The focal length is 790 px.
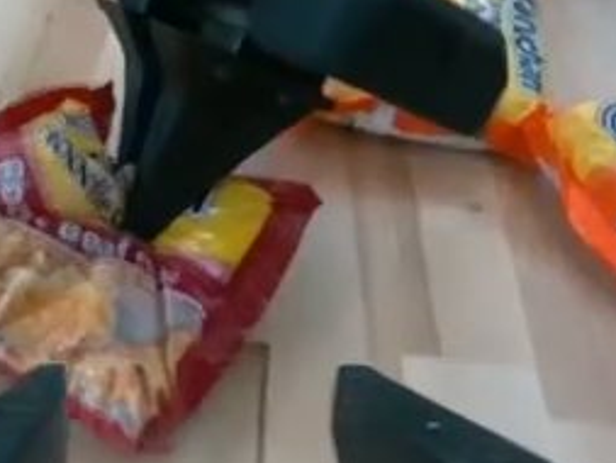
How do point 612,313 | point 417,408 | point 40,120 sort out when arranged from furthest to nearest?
point 612,313 → point 40,120 → point 417,408

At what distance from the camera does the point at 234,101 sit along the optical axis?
24.7cm

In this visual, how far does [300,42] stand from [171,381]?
0.350 feet

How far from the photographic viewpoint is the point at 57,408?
88 mm

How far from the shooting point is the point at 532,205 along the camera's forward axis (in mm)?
331

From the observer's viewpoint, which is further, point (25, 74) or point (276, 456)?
point (25, 74)

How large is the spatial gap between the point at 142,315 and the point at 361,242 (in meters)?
0.101

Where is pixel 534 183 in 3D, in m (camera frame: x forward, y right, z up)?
(0.341, 0.087, 0.018)

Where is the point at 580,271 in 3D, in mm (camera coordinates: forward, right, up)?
(310, 94, -15)

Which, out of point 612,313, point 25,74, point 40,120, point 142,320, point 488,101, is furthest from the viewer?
point 25,74

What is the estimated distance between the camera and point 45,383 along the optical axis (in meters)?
0.093

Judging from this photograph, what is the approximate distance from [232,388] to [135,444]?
0.135 ft

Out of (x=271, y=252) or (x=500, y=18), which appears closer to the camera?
(x=271, y=252)

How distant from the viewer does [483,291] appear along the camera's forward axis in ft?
0.975

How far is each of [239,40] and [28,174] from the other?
8.4 cm

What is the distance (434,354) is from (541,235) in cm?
7.5

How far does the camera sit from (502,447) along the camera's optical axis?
85 millimetres

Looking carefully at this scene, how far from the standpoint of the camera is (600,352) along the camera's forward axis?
0.932 ft

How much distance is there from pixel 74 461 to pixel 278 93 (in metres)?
0.129

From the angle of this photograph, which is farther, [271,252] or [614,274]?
[614,274]

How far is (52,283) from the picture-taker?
9.34 inches

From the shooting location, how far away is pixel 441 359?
274mm

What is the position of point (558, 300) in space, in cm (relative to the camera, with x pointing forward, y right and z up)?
(29.8, 8.4, -2.4)
